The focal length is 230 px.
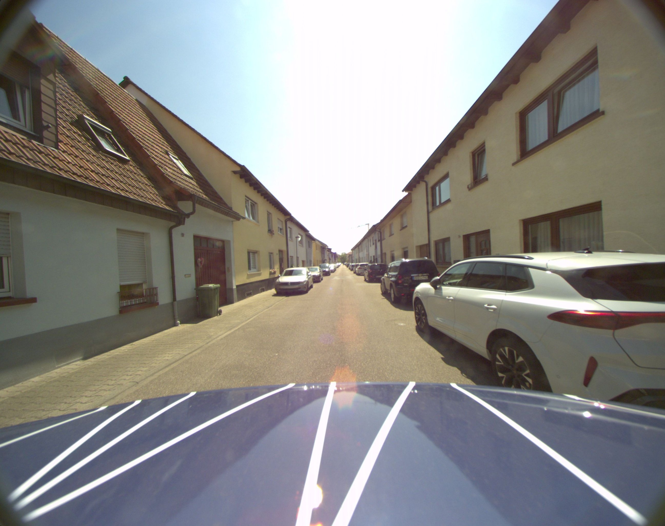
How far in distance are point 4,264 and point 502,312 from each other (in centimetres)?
696

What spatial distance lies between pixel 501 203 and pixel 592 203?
2.56 metres

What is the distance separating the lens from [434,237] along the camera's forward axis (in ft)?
40.0

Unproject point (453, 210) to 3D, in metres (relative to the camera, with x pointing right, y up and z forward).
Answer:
(5.08, 2.33, 9.87)

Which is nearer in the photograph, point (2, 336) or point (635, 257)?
point (2, 336)

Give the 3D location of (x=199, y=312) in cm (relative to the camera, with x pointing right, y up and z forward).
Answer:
(-433, -150, 753)

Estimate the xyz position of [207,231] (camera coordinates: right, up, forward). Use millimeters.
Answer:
(-4683, 1283, 8667)

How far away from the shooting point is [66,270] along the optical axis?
13.8 ft

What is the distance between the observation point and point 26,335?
3639 mm

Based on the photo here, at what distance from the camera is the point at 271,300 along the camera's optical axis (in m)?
11.8

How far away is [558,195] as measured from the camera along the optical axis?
511 centimetres

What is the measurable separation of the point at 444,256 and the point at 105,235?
12.1 m

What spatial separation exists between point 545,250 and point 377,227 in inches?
839

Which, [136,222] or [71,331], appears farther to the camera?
[136,222]

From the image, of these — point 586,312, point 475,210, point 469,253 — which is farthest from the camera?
point 469,253

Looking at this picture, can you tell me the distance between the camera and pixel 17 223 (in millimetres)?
3590

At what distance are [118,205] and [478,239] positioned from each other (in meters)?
10.3

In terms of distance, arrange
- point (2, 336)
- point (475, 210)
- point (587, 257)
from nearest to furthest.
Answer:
point (2, 336) → point (587, 257) → point (475, 210)

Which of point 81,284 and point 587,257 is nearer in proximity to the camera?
point 81,284

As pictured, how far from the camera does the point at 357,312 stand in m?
7.88

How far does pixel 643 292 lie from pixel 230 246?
11.2m

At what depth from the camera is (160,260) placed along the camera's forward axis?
636 centimetres

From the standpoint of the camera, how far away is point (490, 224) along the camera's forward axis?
24.6 ft
